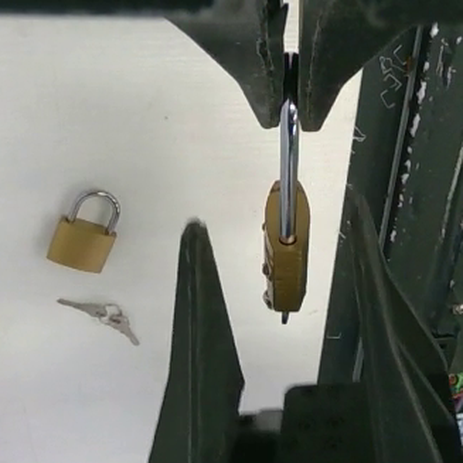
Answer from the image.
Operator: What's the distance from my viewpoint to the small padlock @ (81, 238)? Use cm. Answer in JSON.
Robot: {"result_cm": 36.1}
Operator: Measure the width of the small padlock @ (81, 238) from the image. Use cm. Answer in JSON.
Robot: {"result_cm": 3.8}
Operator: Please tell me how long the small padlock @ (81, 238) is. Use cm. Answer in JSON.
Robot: {"result_cm": 5.5}
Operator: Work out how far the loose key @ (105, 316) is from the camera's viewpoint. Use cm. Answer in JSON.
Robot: {"result_cm": 40.6}
